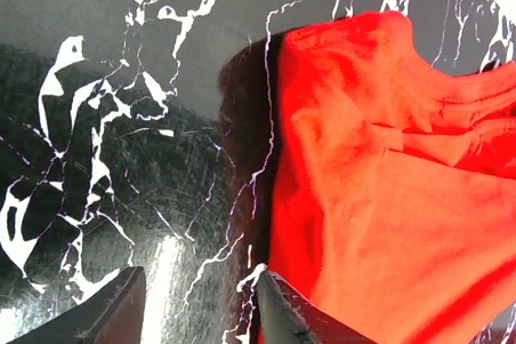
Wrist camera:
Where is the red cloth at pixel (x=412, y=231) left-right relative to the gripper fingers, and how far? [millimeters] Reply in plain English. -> For the fingers to line up with the red cloth at pixel (x=412, y=231), the hand should shift 122mm to the right.
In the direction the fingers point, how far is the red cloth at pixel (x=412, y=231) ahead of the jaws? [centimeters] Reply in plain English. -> Depth-wise, along the approach, the red cloth at pixel (x=412, y=231) lies in front of the fingers by 8.4cm.
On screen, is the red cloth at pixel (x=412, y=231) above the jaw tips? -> Yes.
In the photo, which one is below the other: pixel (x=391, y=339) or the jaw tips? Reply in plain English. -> Pixel (x=391, y=339) appears below the jaw tips in the photo.
